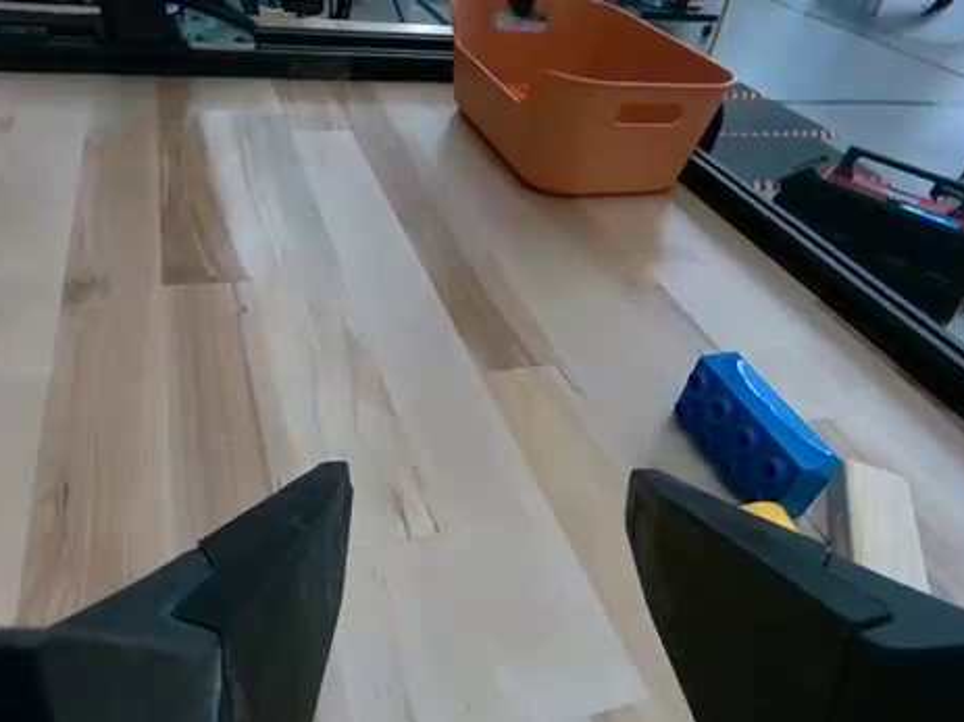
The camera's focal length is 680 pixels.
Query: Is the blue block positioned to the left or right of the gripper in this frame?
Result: The side of the gripper that the blue block is on is the right.
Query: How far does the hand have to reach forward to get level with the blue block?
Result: Moving straight along its axis, the tool tip reaches the level of the blue block after 14.0 centimeters.
